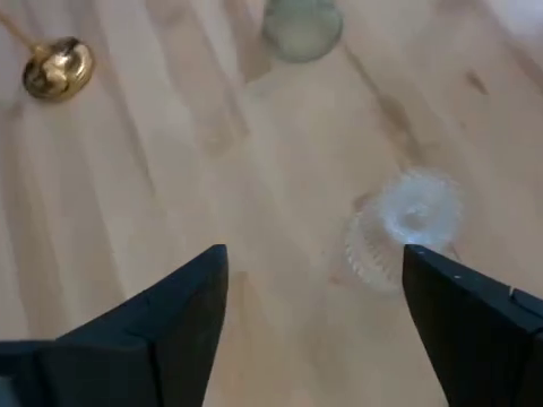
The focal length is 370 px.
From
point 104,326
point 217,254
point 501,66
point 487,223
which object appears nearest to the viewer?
point 104,326

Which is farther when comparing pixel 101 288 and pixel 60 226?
pixel 60 226

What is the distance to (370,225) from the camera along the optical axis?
257 millimetres

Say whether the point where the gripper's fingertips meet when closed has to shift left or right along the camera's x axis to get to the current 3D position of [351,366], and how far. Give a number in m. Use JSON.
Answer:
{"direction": "right", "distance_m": 0.036}

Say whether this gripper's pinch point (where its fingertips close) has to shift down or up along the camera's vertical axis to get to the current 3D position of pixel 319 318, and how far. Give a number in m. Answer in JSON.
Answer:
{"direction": "down", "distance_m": 0.059}

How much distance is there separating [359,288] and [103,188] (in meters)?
0.21

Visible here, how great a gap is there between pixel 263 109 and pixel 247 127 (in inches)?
0.79

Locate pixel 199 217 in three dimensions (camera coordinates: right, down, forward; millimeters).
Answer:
(-54, 11, 281)

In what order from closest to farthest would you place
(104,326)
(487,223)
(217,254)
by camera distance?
1. (104,326)
2. (217,254)
3. (487,223)

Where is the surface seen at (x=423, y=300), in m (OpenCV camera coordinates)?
(0.038, 0.024, 0.091)

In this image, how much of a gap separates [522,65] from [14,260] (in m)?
0.43

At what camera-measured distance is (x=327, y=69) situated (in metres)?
0.30

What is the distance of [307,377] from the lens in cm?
23.6

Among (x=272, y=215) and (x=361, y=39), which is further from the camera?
(x=361, y=39)

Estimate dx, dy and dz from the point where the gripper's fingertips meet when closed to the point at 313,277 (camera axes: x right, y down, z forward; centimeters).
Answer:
(1.4, 3.4, 14.5)

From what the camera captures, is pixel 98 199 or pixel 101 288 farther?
pixel 98 199

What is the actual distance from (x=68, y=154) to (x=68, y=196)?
0.04 metres

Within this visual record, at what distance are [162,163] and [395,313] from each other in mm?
208

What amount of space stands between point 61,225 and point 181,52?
7.02 inches

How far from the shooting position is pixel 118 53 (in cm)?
34.3

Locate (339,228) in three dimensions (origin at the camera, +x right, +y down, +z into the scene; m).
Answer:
(0.049, 0.018, 0.260)

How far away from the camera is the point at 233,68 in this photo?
31.6 cm

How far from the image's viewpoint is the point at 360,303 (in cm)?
24.3

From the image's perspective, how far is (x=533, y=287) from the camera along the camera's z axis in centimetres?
22.7

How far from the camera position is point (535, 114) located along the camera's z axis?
0.26 meters

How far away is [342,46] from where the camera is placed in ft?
1.00

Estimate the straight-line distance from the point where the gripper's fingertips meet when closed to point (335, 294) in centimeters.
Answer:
14.8
